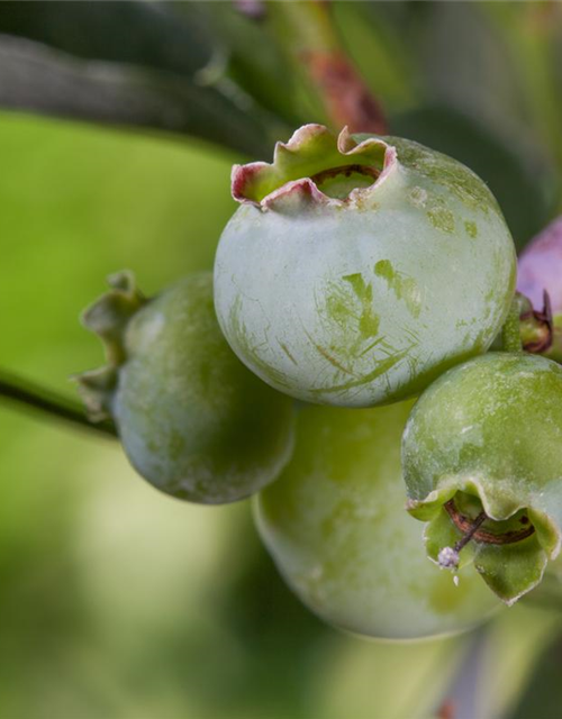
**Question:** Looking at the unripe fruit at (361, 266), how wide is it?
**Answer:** 1.3cm

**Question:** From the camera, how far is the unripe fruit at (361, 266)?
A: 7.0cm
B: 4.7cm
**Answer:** A

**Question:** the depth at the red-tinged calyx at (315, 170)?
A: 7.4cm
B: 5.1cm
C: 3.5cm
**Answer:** A

